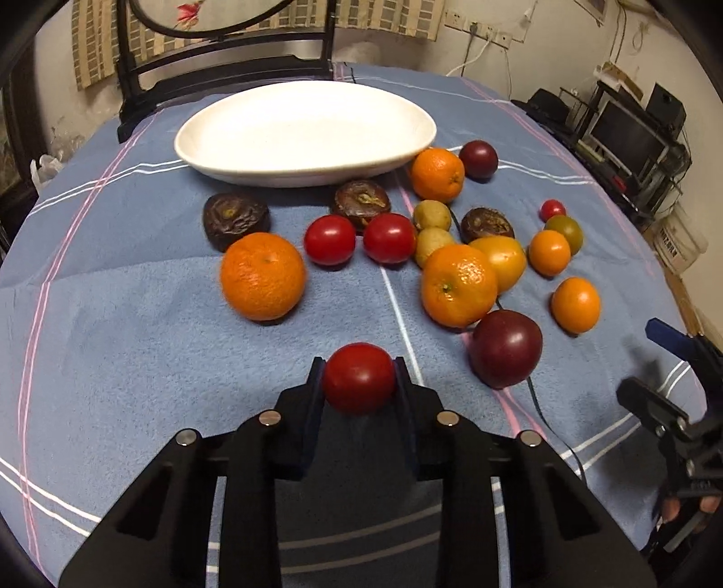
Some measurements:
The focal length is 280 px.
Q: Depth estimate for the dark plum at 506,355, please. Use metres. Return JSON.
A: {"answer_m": 0.112}
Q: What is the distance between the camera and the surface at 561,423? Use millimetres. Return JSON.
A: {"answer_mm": 120}
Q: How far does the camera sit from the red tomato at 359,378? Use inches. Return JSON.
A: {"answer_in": 3.9}
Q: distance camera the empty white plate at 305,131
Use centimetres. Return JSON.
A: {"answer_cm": 24.9}
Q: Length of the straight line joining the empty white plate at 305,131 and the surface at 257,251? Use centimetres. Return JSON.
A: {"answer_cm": 19.7}
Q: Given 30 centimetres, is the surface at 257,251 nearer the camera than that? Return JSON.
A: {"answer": true}
